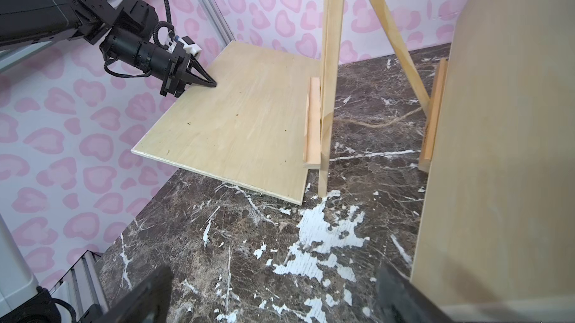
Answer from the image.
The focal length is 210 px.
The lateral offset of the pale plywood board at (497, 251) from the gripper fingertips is 10.2 centimetres right.
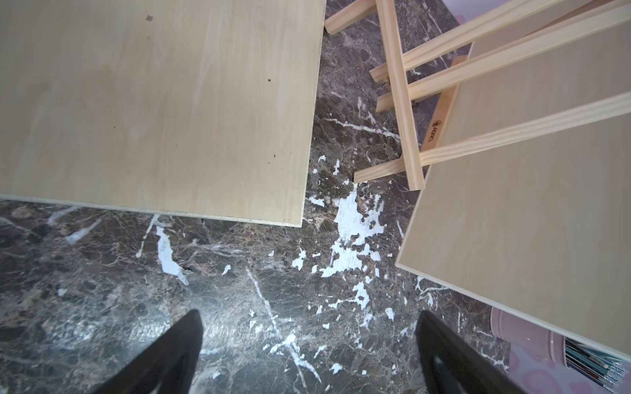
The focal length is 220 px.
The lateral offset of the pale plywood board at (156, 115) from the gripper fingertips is 12.5 centimetres left.
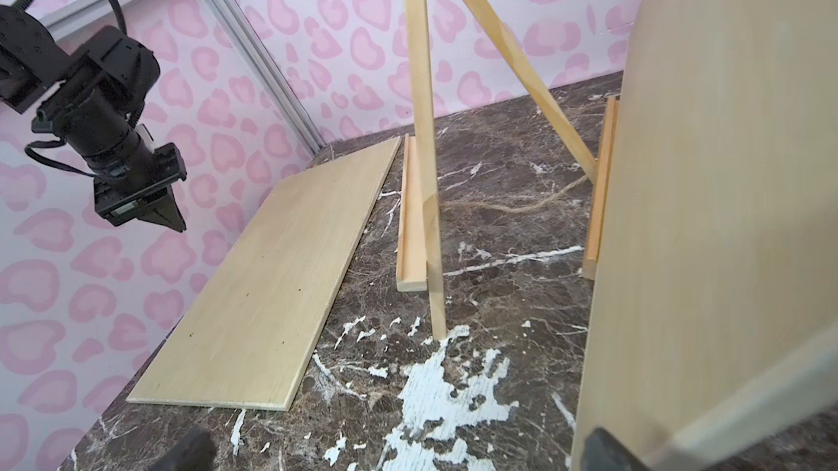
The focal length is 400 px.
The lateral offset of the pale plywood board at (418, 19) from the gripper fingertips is 1.2 centimetres right.
